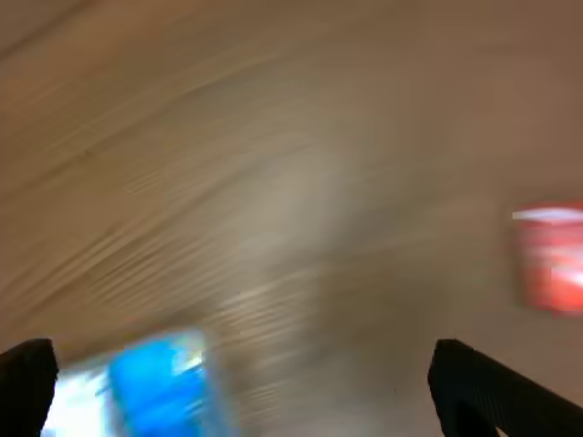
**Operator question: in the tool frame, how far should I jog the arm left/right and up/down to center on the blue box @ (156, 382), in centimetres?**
Move 7.4cm to the left and 21.3cm down.

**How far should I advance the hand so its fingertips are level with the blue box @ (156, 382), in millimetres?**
188mm along the approach axis.

